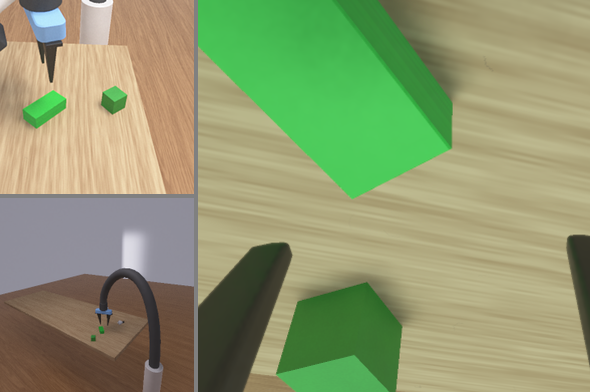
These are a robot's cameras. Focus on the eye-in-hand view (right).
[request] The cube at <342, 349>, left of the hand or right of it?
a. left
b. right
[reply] a
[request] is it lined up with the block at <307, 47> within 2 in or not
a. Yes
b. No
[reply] a
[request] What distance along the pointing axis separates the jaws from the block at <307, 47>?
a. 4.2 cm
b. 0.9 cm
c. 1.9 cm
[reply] a
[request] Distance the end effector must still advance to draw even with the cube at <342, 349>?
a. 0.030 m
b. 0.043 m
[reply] b
